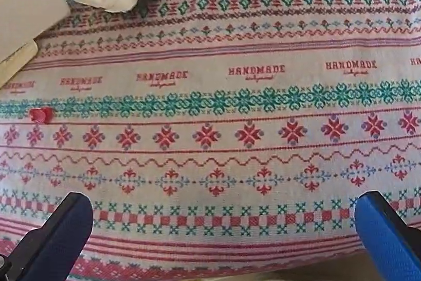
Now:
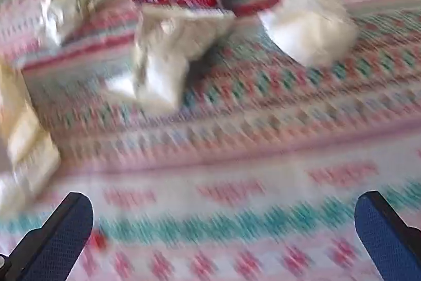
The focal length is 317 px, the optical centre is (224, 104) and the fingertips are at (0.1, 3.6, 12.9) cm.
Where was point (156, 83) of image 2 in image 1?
out of view
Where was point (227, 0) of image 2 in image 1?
out of view
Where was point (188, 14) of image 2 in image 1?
out of view
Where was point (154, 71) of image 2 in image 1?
out of view
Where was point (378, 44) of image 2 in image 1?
out of view
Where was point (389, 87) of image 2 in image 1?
[307, 16]
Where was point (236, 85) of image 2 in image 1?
[182, 4]
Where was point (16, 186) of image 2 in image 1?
out of view
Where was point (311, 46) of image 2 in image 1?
out of view
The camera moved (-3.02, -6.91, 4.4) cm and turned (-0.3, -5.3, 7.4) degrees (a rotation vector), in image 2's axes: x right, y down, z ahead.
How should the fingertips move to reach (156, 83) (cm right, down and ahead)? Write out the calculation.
Same point in image 1: out of view, so can't triangulate
Depth ≈ 20.4 cm
Right of the camera = (x − centre x) × depth / focal length = (156 − 224) × 20.4 / 317 = -4.4 cm
Down from the camera = (y − centre y) × depth / focal length = (83 − 104) × 20.4 / 317 = -1.4 cm
Offset = (right, down, depth) − fingertips = (-4.4, -1.4, 20.4) − (0.1, 3.6, 12.9) = (-4.5, -5.0, 7.5) cm
Is that point where the fingertips would close? no
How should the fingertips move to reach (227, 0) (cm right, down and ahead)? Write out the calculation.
Same point in image 1: out of view, so can't triangulate
Depth ≈ 23.0 cm
Right of the camera ≈ 0.3 cm
Down from the camera ≈ -7.8 cm
Offset = (right, down, depth) − fingertips = (0.3, -7.8, 23.0) − (0.1, 3.6, 12.9) = (0.2, -11.4, 10.1) cm
Is that point where the fingertips would close? no
